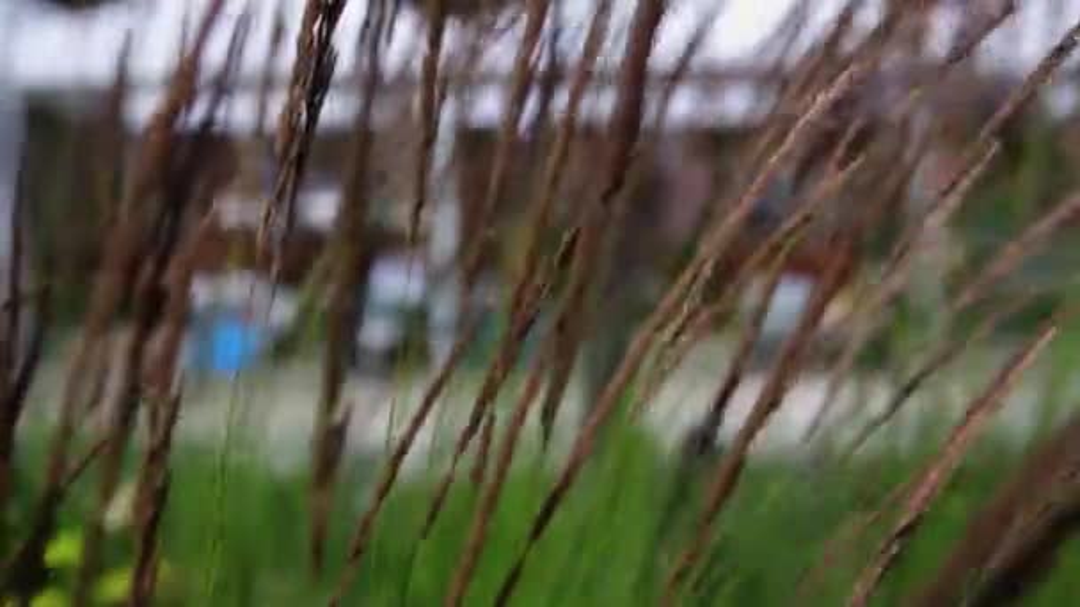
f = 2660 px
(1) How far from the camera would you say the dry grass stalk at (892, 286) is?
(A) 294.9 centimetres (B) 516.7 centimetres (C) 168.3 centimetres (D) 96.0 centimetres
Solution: (C)
